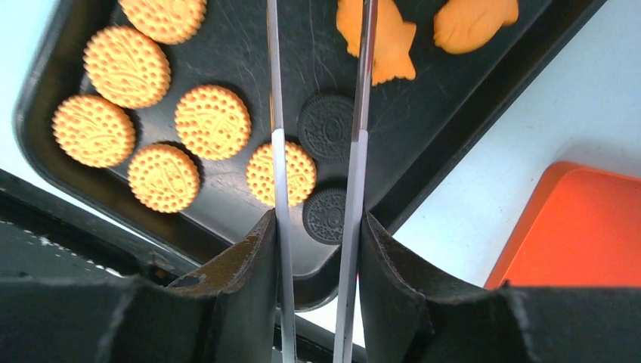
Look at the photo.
> What's the depth of the surface at column 89, row 202 in this frame?
[A] 21 cm
[B] 41 cm
[C] 77 cm
[A] 21 cm
> Straight-line distance, the surface at column 385, row 159 to the surface at column 574, row 339?
[A] 10 cm
[B] 20 cm
[C] 29 cm
[D] 14 cm
[B] 20 cm
> Which is nearest the camera out of the surface at column 545, row 327 and the surface at column 385, row 159?
[A] the surface at column 545, row 327
[B] the surface at column 385, row 159
[A] the surface at column 545, row 327
> Give the depth of the surface at column 574, row 339 relative to the camera. A rough figure will do.
3 cm
